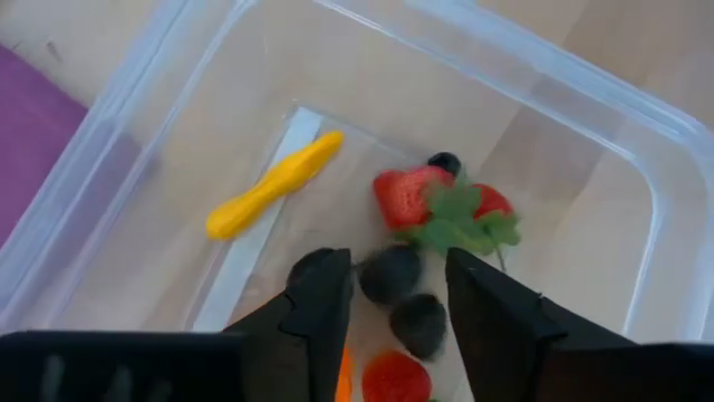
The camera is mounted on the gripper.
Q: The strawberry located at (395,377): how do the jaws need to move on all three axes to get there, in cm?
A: You'd move 0.3 cm right, 5.2 cm down and 0.8 cm forward.
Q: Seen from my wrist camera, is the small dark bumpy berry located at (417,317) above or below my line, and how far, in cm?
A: 2.9 cm down relative to the gripper axis.
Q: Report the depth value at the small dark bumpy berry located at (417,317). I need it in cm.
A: I'd estimate 13.3 cm.
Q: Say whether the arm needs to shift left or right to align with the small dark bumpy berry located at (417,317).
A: It's right for the small dark bumpy berry located at (417,317).
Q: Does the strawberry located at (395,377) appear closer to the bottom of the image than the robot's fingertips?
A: Yes.
